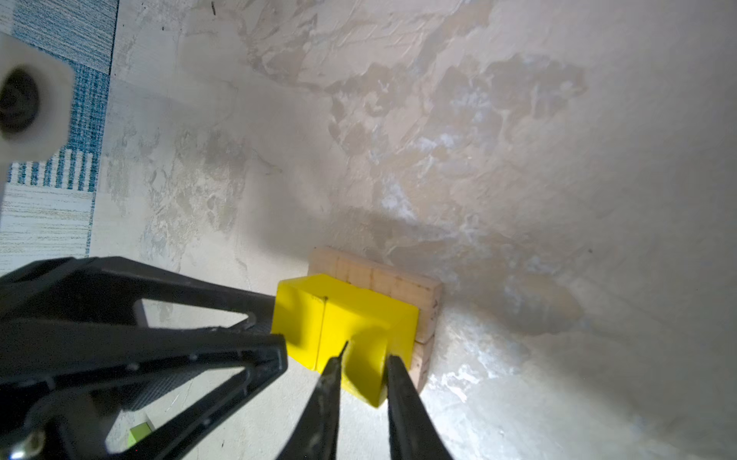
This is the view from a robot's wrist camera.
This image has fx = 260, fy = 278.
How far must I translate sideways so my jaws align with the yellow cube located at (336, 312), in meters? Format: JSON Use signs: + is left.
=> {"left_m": 0.010}
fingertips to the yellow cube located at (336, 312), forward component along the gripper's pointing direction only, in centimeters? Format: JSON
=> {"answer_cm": 1.8}
